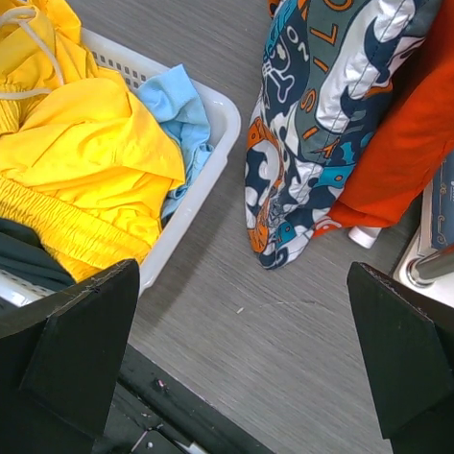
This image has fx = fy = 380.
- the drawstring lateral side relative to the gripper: Left.
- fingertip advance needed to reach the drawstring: 0.28 m.
